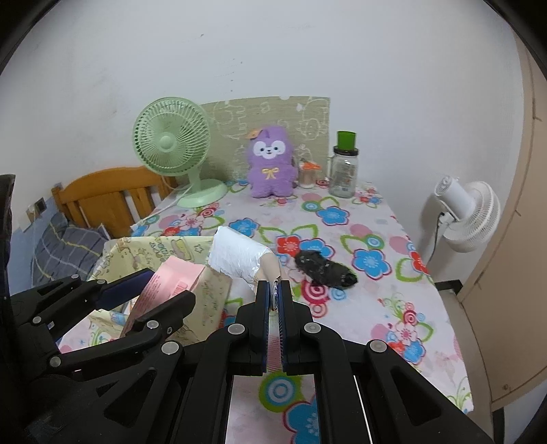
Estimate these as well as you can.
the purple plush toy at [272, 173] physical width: 125 millimetres
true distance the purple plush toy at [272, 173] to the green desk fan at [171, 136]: 287 millimetres
